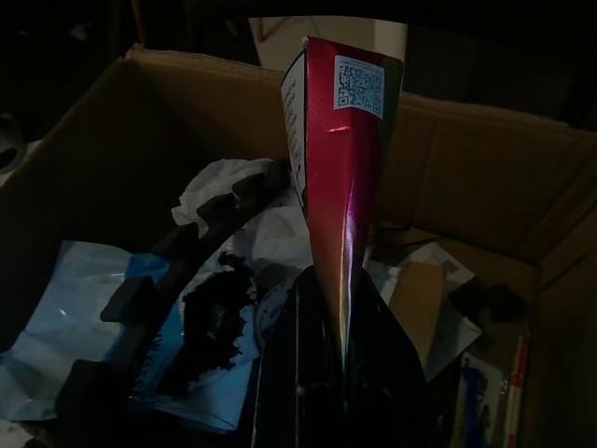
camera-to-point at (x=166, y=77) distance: 0.379 m
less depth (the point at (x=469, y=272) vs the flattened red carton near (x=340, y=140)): The flattened red carton near (x=340, y=140)
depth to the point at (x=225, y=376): 0.250 m
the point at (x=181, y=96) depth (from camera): 0.394 m
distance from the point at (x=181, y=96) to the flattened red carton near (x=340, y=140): 0.354 m
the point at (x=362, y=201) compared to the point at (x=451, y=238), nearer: The point at (x=362, y=201)
